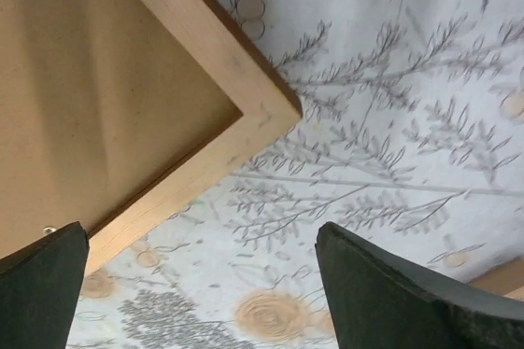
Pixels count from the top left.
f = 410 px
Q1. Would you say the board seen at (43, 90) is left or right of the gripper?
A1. Left.

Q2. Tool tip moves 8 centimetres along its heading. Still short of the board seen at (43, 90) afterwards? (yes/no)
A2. No.

